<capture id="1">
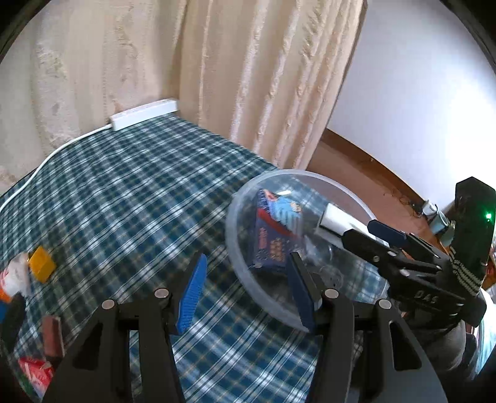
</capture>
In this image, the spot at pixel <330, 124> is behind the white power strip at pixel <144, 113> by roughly 1.76 m.
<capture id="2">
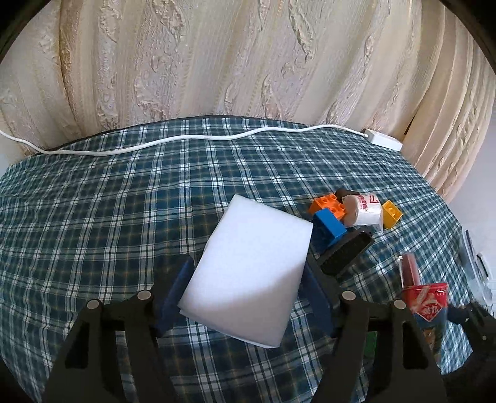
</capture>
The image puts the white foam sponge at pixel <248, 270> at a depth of 0.10 m.
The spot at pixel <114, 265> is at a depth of 0.13 m.
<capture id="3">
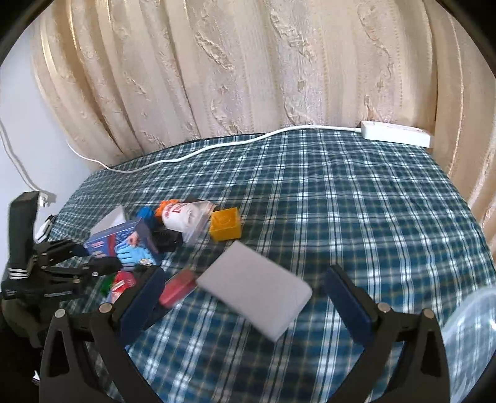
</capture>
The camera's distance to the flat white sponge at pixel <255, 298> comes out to 0.13 m.
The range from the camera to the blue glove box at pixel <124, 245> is 0.18 m.
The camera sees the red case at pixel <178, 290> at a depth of 0.17 m.
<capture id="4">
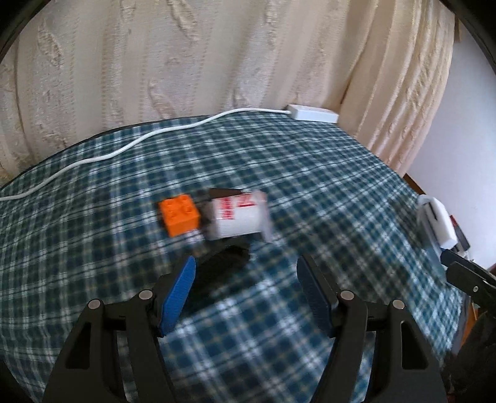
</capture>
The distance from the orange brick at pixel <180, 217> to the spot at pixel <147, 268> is 0.06 m.
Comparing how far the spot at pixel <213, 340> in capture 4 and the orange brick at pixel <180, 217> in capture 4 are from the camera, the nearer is the spot at pixel <213, 340> in capture 4.
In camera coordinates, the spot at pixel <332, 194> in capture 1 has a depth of 0.29 m.
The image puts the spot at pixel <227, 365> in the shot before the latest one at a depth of 0.12 m.
